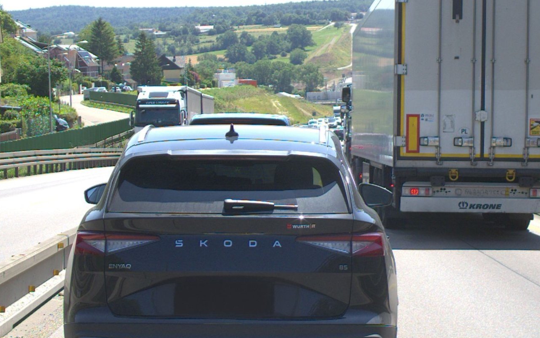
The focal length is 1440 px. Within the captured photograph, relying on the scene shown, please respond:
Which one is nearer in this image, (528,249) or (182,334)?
(182,334)

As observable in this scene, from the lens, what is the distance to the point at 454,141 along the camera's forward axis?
2063cm

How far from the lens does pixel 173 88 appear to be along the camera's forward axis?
243 ft

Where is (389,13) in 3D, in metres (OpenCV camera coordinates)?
(2.12, -2.76, 25.65)

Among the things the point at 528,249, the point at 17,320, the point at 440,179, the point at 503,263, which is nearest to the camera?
the point at 17,320

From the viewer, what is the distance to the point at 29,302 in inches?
481

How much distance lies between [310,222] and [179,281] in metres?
0.69

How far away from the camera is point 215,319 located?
701 centimetres

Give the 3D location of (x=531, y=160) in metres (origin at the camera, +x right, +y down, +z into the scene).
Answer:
(3.74, -0.11, 20.62)

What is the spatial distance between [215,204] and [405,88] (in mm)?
13841

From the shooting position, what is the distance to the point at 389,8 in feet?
83.5

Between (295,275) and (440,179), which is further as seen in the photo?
(440,179)

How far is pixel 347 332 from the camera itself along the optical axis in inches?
276

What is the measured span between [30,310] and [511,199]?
10363 mm

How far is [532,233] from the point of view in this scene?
919 inches

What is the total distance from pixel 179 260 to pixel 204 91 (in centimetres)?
6766

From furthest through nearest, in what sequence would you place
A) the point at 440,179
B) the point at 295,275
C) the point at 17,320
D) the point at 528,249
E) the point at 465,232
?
the point at 465,232
the point at 440,179
the point at 528,249
the point at 17,320
the point at 295,275

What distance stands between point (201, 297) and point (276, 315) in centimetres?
38

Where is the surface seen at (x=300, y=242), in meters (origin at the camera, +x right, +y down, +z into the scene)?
(0.15, 0.35, 7.00)

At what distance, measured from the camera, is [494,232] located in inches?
918

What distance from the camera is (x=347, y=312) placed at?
7067 millimetres

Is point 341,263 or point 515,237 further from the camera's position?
point 515,237

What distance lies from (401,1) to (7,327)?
504 inches
